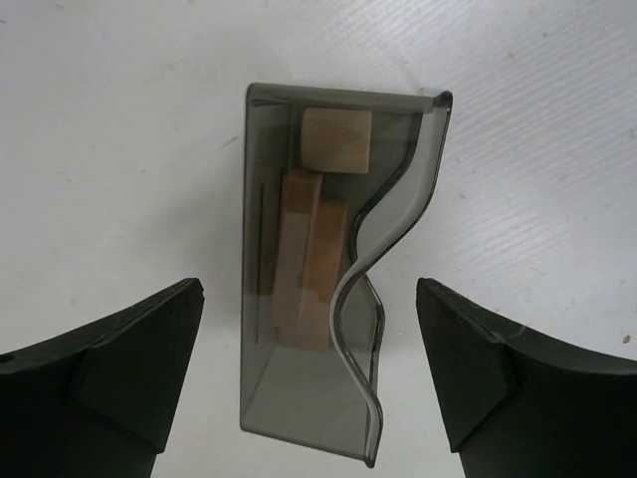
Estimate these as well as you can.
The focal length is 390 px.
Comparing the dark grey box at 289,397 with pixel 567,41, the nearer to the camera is pixel 567,41.
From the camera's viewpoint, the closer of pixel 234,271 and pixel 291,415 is pixel 234,271.
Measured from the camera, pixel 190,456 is 296 millimeters away.
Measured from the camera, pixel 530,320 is 225 millimeters away.
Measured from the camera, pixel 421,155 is 194 millimeters away.
